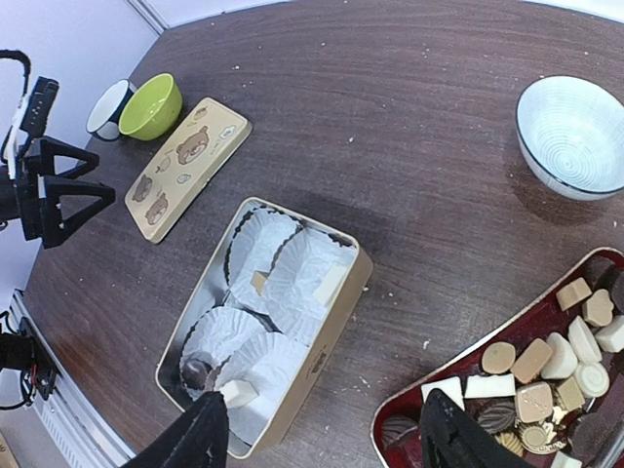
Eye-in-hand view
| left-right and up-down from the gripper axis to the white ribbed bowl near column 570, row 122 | 21.8 centimeters right, 8.7 centimeters up. |
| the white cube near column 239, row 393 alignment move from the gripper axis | 6.6 centimeters left, 13.4 centimeters down. |
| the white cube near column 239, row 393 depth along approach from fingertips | 10.9 centimeters. |
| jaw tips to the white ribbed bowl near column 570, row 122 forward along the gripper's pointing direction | 17.5 centimeters. |
